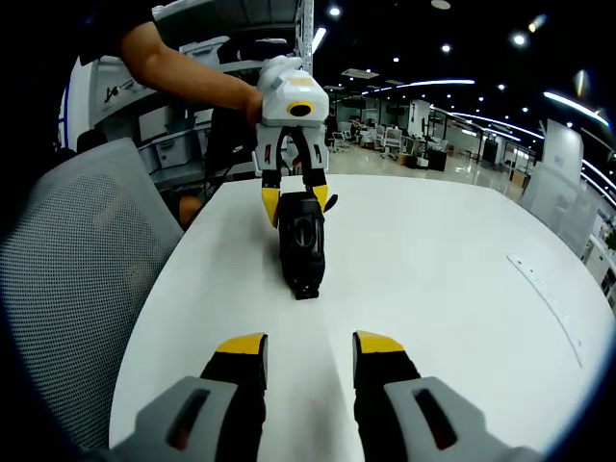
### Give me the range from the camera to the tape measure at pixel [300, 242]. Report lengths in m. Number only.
0.199

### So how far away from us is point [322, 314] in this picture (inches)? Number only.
7.4

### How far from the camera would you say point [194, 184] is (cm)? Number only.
104.1

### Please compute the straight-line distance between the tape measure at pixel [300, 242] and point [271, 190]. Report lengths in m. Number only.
0.079

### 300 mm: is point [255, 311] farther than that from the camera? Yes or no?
No

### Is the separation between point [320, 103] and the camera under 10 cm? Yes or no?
No

